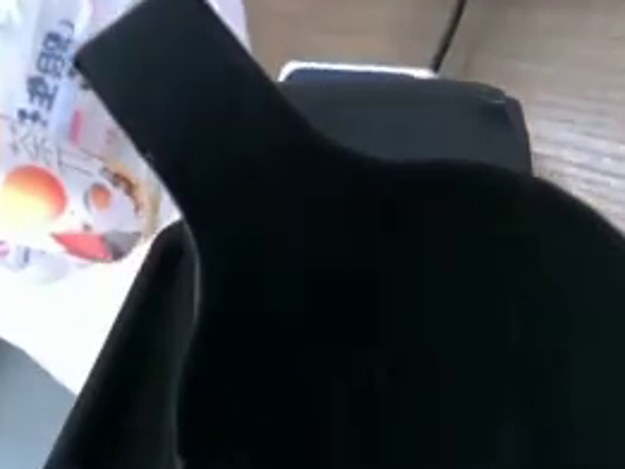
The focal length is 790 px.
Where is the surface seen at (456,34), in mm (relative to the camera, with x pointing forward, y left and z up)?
(423, -74, 104)

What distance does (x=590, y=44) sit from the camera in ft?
1.223

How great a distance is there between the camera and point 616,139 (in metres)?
0.349

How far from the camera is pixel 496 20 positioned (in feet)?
1.343

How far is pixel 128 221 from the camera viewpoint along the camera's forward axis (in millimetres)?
506

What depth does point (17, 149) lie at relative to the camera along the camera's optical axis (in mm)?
453

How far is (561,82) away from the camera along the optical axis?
1.229 ft

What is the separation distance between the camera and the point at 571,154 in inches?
14.18

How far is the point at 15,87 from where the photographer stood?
0.580 metres

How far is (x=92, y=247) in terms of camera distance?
499 mm
